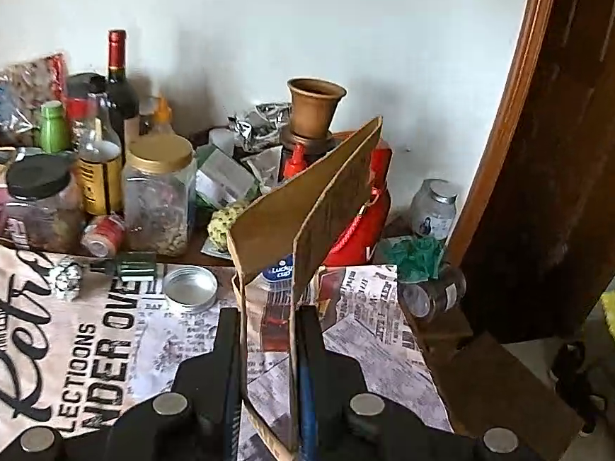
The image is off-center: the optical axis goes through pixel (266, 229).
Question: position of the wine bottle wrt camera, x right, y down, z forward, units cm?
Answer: [-21.7, -18.2, 60.4]

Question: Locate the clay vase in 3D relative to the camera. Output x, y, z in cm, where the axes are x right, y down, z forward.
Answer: [6.2, -14.4, 58.2]

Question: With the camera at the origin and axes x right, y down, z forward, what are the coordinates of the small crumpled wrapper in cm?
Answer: [-24.6, 8.1, 49.0]

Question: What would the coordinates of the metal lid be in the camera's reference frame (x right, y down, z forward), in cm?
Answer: [-10.5, 9.8, 55.8]

